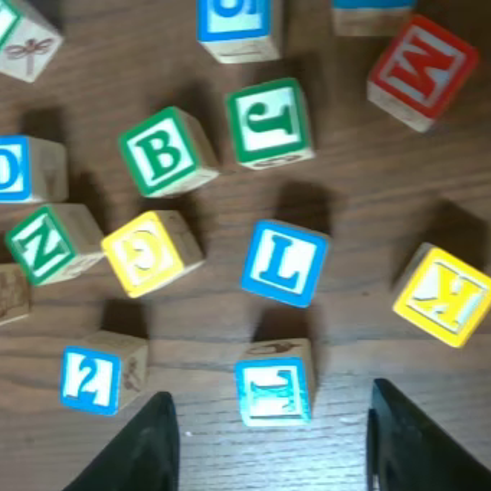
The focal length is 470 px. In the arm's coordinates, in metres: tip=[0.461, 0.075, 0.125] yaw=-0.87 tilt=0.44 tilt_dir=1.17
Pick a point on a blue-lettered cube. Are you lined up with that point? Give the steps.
Blue-lettered cube: at (288, 249)
Spot straight below the gripper: (320, 320)
Gap right in the image ≈ -0.010 m
Gap up in the image ≈ 0.035 m
Image right, in the arm's axes = (cos(yaw), sin(yaw)) = (cos(-0.87), sin(-0.87)) = (0.645, -0.764)
Image up, in the arm's axes = (-sin(yaw), cos(yaw)) = (0.764, 0.645)
Move = gap right × image right + gap up × image up = -0.010 × (0.645, -0.764) + 0.035 × (0.764, 0.645) = (0.020, 0.030) m
Goal = tip + move = (0.461, 0.075) + (0.020, 0.030) = (0.481, 0.105) m
Distance to move = √(0.020² + 0.030²) = 0.036 m
Lined up (within 0.02 m)? 0.036 ≥ 0.02, so no
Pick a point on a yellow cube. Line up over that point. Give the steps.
Yellow cube: at (151, 249)
Spot straight below the gripper: (320, 320)
Gap right in the image ≈ -0.072 m
Gap up in the image ≈ 0.034 m
Image right, in the arm's axes = (cos(yaw), sin(yaw)) = (cos(-0.87), sin(-0.87)) = (0.645, -0.764)
Image up, in the arm's axes = (-sin(yaw), cos(yaw)) = (0.764, 0.645)
Move = gap right × image right + gap up × image up = -0.072 × (0.645, -0.764) + 0.034 × (0.764, 0.645) = (-0.020, 0.077) m
Goal = tip + move = (0.461, 0.075) + (-0.020, 0.077) = (0.441, 0.152) m
Distance to move = √((-0.020)² + 0.077²) = 0.080 m
Lined up already (within 0.02 m)? 0.080 ≥ 0.02, so no
